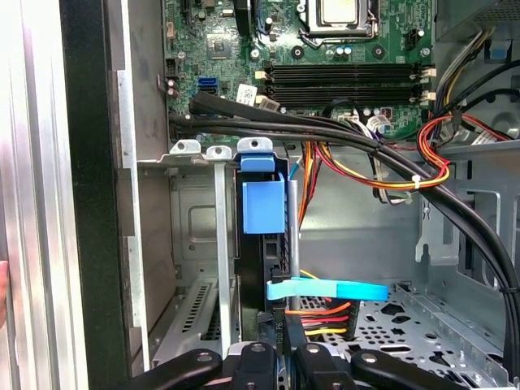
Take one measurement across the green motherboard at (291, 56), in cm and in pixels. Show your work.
True size ≈ 24.4 cm
Edge pixels: (165, 56), (430, 56)
Size in pixels = 430 - 165 = 265 px
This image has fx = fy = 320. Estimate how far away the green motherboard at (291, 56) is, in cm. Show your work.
Depth = focal length × true size / size in pixels = 320 × 24.4 / 265 = 29.5 cm
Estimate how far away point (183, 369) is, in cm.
9.9
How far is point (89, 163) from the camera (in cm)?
14.1
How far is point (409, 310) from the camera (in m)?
0.28
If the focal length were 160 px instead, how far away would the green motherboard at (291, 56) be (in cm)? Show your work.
Depth = focal length × true size / size in pixels = 160 × 24.4 / 265 = 14.7 cm
